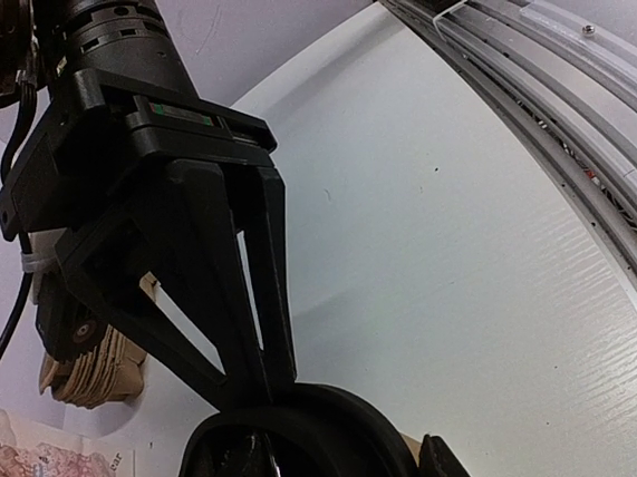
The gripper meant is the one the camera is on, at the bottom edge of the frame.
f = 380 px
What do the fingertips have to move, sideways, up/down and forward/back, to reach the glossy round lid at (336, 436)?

2mm to the left; 10mm up; 0mm back.

